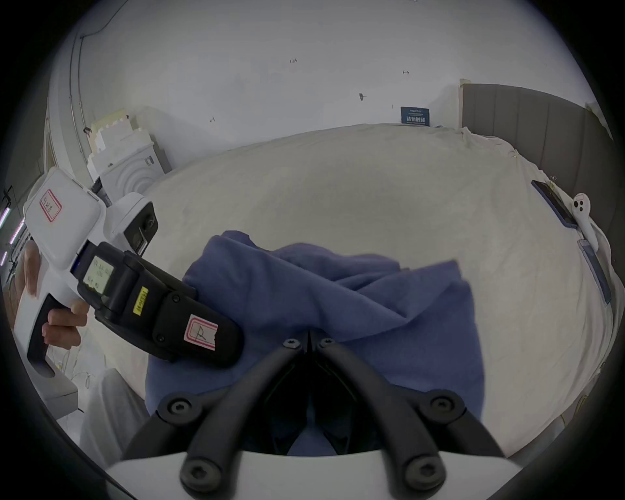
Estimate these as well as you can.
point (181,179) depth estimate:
674 millimetres
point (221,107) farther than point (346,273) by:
736 millimetres
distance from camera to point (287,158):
473 millimetres
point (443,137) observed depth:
470 millimetres
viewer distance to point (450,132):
536 millimetres
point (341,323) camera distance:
113 millimetres
